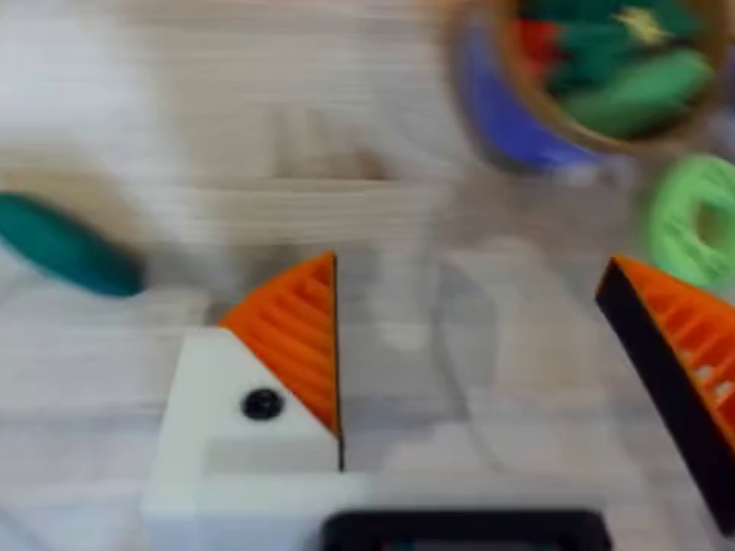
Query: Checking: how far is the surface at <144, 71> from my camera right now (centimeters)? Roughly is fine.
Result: The camera is 35 cm from the surface at <144, 71>.
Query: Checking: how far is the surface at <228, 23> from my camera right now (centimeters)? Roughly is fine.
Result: The camera is 37 cm from the surface at <228, 23>.
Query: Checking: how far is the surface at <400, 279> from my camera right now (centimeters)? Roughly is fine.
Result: The camera is 37 cm from the surface at <400, 279>.
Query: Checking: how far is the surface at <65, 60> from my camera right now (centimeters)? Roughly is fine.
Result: The camera is 34 cm from the surface at <65, 60>.
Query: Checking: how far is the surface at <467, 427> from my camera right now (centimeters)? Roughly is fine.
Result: The camera is 37 cm from the surface at <467, 427>.
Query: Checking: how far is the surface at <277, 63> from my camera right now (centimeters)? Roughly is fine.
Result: The camera is 37 cm from the surface at <277, 63>.
